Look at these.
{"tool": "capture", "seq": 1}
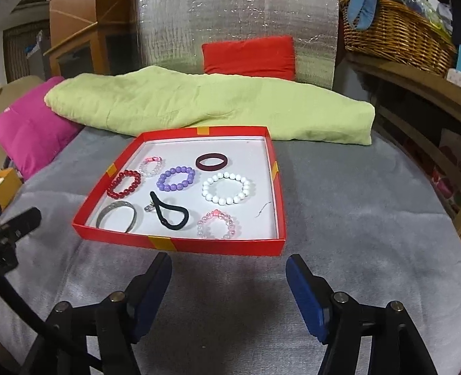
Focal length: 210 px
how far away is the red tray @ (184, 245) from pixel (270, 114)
334 millimeters or so.

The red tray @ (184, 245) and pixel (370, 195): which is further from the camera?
The more distant is pixel (370, 195).

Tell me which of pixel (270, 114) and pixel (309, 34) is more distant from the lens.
The more distant is pixel (309, 34).

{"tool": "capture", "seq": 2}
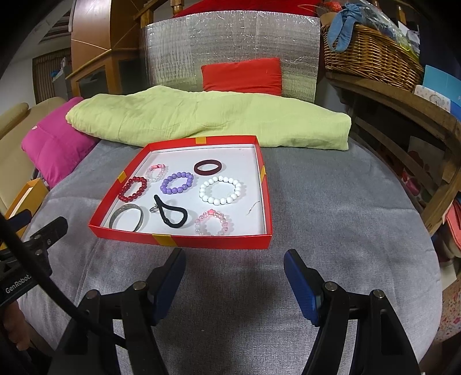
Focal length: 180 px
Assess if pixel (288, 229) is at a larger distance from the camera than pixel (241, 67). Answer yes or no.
No.

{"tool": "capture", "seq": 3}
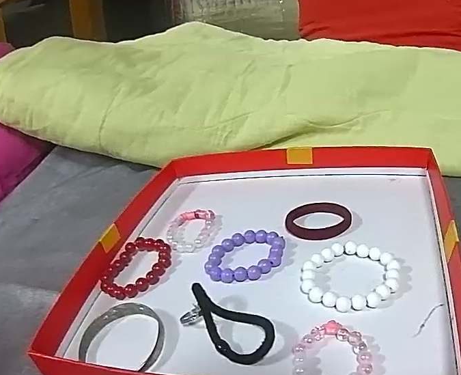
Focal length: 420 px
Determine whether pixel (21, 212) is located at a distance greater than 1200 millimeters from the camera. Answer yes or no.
No.

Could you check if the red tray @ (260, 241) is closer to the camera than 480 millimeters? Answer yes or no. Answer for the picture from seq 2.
Yes.

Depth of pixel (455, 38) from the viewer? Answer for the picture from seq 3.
Estimated at 738 millimeters.

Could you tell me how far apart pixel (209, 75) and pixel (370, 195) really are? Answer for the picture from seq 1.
About 655 millimeters, straight-line.

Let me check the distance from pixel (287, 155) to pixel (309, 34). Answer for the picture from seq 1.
It's about 746 millimeters.

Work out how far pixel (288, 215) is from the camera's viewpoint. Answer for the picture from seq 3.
Maybe 336 millimeters.

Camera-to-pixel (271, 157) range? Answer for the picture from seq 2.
369 millimeters.

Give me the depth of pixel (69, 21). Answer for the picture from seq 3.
I'd estimate 955 millimeters.

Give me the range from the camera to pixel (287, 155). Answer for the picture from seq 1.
The camera is 371 millimeters from pixel (287, 155).

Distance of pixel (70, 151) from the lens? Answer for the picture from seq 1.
Somewhere near 431 millimeters.

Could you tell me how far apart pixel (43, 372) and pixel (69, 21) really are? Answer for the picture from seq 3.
Around 943 millimeters.

